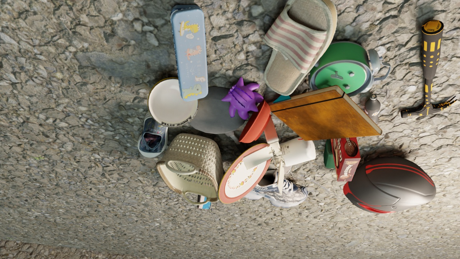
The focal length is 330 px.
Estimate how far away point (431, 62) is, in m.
0.712
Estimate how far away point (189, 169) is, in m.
0.943
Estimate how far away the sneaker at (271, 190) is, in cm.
119.0
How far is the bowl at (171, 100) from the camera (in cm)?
78.9
